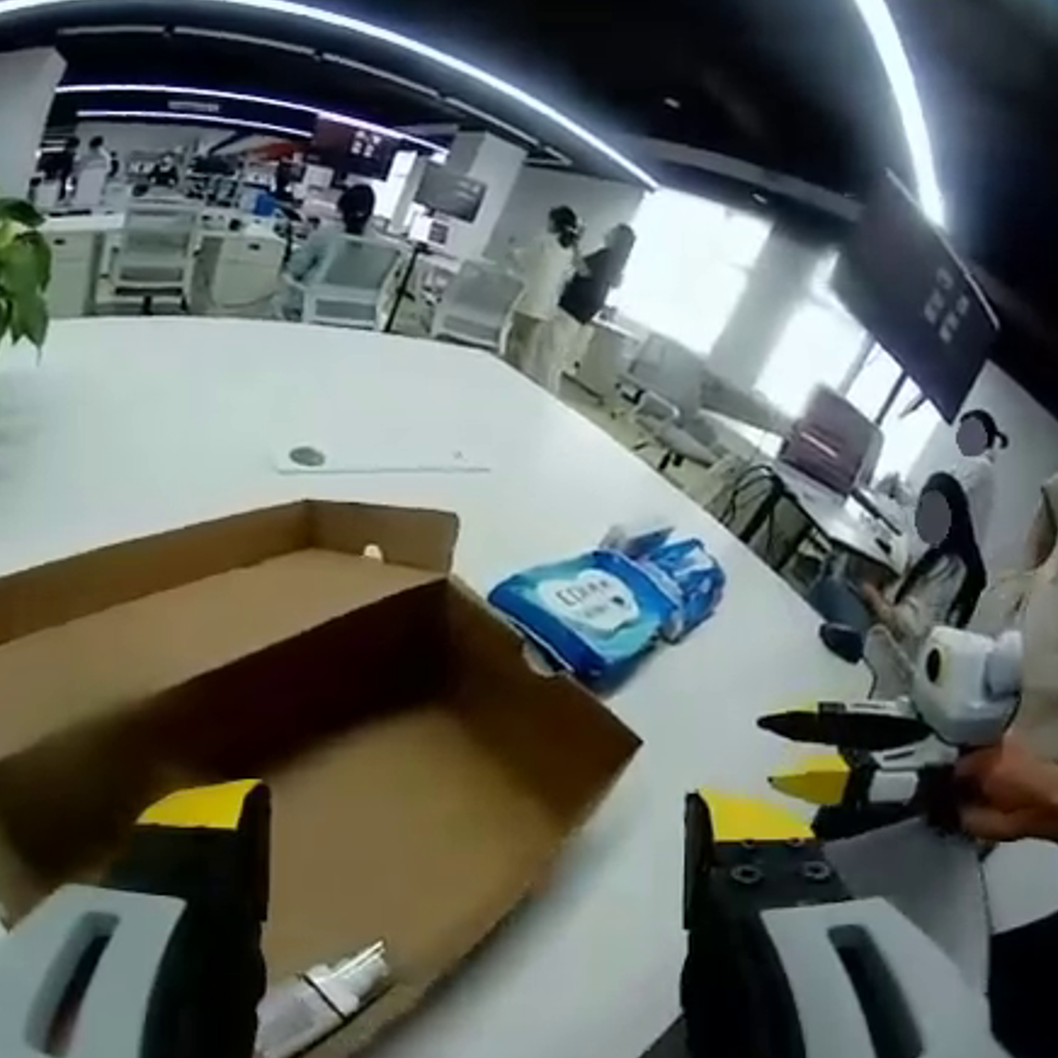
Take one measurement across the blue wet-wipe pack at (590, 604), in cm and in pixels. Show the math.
Physical span ~ 11.6 cm
Endpoints: (547, 566), (646, 652)
Span in the image = sqrt((646 - 547)**2 + (652 - 566)**2) = 131 px
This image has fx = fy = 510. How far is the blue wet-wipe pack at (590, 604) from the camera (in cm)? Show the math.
Distance from the camera = focal length * physical span / span in the image = 510 * 11.6 / 131 = 45.2 cm
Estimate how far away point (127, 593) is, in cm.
28.2
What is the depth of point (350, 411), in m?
0.673
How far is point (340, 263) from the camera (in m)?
2.152
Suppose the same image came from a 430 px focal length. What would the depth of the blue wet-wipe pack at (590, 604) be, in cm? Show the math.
Distance from the camera = focal length * physical span / span in the image = 430 * 11.6 / 131 = 38.1 cm
